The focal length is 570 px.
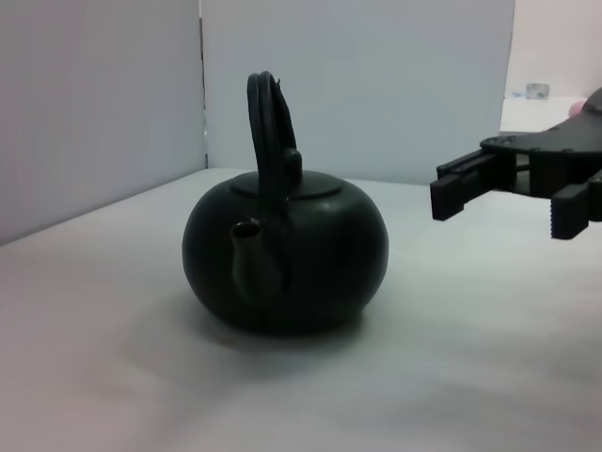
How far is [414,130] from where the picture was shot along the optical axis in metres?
0.732

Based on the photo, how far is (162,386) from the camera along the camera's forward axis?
1.014ft

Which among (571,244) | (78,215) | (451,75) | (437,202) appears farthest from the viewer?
(451,75)

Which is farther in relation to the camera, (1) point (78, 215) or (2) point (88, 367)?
(1) point (78, 215)

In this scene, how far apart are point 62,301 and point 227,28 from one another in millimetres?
490

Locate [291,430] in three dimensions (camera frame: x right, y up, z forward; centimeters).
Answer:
(-0.2, -9.7, 27.5)

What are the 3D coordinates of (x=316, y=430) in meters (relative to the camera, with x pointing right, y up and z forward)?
(0.010, -0.097, 0.275)

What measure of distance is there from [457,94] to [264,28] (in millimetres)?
263

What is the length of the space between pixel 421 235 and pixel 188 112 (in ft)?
1.273

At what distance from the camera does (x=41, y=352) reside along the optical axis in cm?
34.3

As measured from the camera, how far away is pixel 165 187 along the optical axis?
72.9cm

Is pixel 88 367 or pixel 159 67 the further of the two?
pixel 159 67

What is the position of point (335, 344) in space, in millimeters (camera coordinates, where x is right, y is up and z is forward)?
(25, -71, 353)

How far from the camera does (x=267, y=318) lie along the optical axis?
334 mm

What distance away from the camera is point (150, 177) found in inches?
28.22

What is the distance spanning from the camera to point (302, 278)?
32.1 centimetres

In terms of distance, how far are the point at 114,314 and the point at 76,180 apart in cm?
25.9

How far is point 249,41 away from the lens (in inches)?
30.25

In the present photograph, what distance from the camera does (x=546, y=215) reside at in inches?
24.37

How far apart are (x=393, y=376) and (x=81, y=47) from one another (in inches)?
18.19

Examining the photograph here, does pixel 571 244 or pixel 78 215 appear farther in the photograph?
pixel 78 215

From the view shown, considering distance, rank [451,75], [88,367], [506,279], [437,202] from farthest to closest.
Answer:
1. [451,75]
2. [506,279]
3. [88,367]
4. [437,202]

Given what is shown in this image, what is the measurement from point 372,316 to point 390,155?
405 mm
